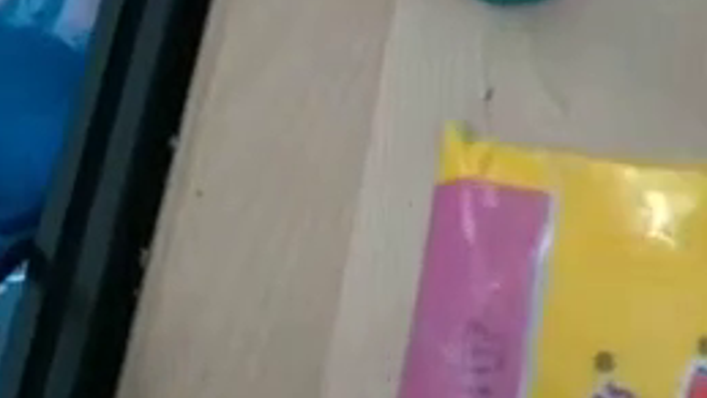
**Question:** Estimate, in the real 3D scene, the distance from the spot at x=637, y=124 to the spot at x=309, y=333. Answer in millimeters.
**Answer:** About 92 mm

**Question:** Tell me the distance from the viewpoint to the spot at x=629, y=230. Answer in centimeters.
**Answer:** About 7.1 cm

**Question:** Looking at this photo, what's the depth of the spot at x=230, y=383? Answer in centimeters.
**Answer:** About 21.0 cm

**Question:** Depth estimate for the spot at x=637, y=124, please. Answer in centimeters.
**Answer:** About 20.6 cm

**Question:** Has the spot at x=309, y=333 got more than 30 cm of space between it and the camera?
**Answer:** No

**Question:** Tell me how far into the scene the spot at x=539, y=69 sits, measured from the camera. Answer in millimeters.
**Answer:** About 217 mm

